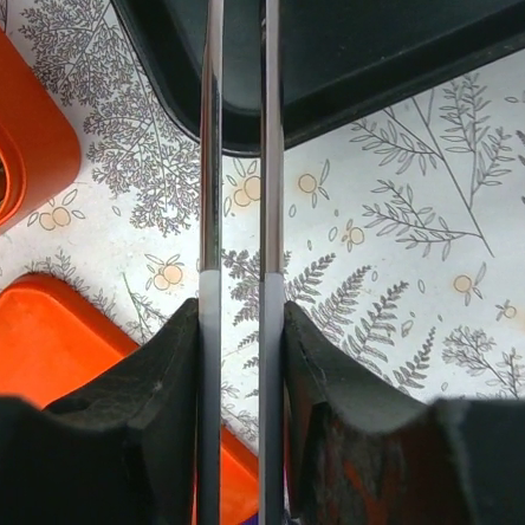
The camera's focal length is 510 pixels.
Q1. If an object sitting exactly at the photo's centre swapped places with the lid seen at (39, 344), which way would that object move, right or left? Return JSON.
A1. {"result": "left"}

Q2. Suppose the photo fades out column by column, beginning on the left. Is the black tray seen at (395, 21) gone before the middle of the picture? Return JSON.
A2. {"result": "no"}

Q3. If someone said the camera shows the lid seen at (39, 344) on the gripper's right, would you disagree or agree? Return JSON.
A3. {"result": "disagree"}

